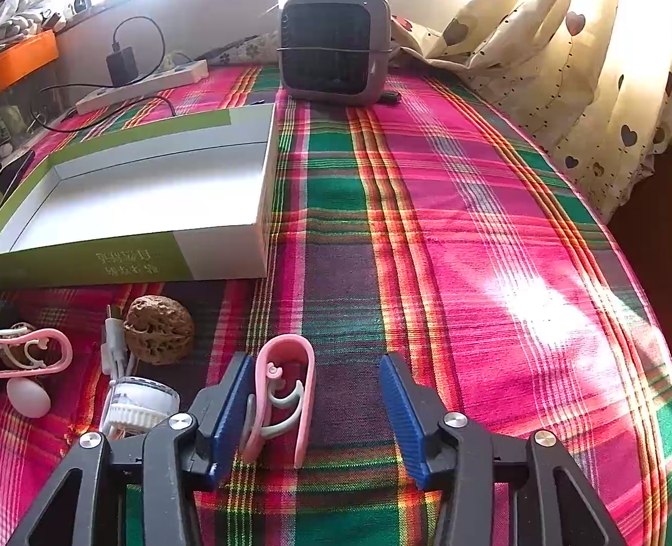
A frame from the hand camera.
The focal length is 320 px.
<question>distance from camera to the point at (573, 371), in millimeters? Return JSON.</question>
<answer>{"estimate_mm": 123}</answer>
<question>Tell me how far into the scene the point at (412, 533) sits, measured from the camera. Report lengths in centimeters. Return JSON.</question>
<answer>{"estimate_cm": 8.1}</answer>
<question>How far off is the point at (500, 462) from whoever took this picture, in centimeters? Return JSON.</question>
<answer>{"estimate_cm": 6.2}</answer>
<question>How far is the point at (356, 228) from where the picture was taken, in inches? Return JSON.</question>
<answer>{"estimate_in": 7.1}</answer>
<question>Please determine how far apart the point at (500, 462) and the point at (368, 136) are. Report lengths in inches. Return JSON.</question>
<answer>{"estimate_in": 10.1}</answer>
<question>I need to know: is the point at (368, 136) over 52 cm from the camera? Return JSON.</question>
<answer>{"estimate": false}</answer>
